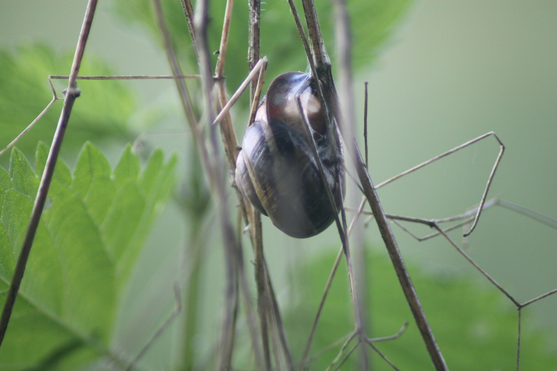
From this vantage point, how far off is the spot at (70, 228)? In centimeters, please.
8.0
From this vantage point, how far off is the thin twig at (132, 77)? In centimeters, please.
6.0
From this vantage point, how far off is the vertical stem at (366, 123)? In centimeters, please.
5.8
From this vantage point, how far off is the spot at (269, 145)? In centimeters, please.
5.5
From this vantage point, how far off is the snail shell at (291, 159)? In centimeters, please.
5.5
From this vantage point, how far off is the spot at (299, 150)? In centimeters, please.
5.6
